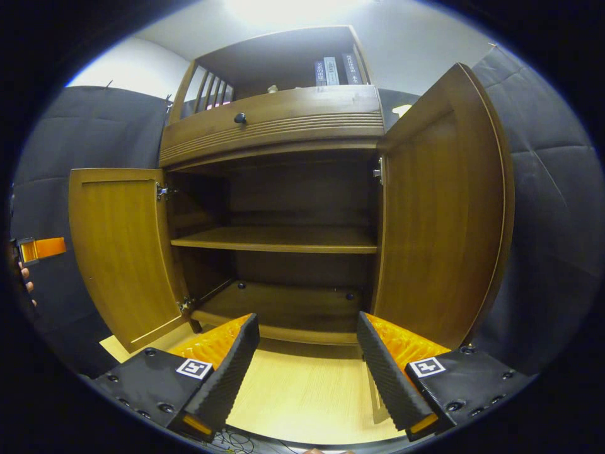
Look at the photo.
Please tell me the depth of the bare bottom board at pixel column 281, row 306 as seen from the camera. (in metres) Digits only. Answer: 0.637
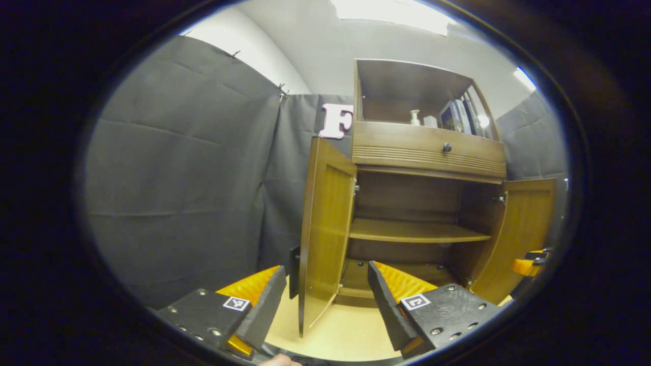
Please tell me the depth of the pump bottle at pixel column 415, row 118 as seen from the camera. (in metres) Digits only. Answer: 0.627
